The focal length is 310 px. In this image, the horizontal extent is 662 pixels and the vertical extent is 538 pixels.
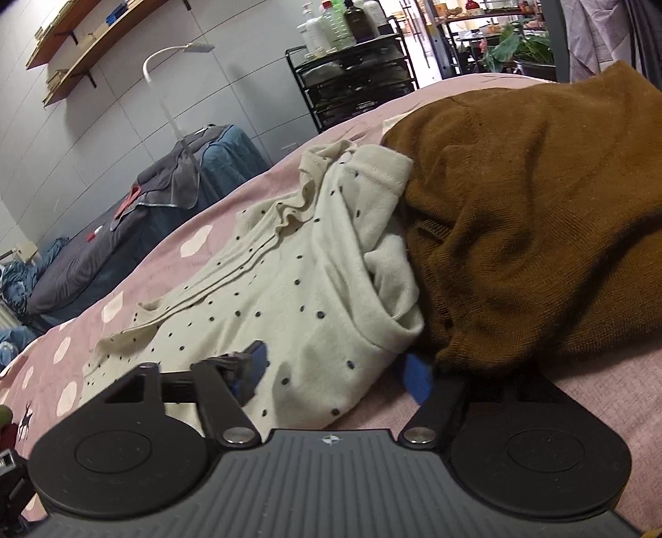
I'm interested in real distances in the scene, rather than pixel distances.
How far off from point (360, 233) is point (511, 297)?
3.54 inches

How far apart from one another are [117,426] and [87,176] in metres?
2.100

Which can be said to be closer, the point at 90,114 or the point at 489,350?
the point at 489,350

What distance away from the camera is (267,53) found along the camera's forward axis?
3.536 ft

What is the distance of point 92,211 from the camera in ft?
5.122

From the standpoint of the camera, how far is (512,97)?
0.156 meters

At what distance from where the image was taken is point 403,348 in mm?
130

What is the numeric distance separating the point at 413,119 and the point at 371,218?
0.095m

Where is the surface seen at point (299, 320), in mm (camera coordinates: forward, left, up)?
(186, 21, -31)

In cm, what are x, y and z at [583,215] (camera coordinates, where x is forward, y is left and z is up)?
(8.1, -8.9, 2.0)

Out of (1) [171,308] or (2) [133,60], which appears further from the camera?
(2) [133,60]

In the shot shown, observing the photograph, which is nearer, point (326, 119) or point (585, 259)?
point (585, 259)

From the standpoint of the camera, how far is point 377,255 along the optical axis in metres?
0.137

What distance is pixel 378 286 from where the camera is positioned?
0.450 feet

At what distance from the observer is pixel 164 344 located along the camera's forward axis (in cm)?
24.5

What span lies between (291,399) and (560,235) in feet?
0.445

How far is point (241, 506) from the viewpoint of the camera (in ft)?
0.120

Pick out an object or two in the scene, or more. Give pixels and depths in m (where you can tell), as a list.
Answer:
- pink bedspread [600,393]
- dotted garment [290,290]: 0.206 m
- brown sweater [538,207]: 0.102 m
- white floor lamp [199,48]: 0.899 m
